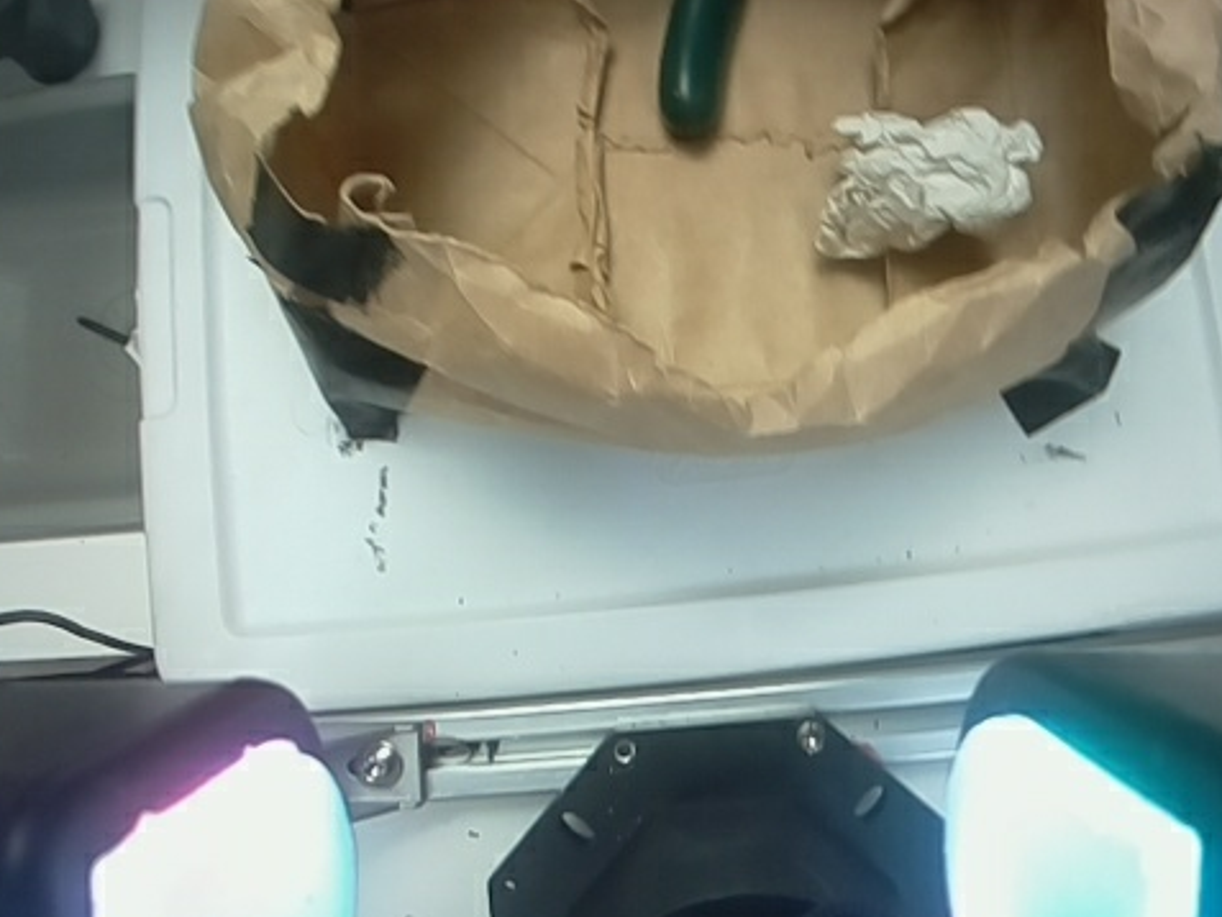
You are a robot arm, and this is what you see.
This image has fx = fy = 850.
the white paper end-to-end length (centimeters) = 6
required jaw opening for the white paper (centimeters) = 3
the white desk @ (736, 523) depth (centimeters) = 28
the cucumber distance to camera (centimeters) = 28
